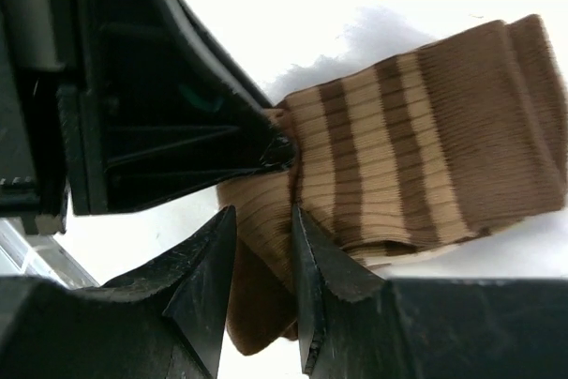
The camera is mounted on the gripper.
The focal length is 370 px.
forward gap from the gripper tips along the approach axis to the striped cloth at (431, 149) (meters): 0.012
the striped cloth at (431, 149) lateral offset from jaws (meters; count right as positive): +0.063
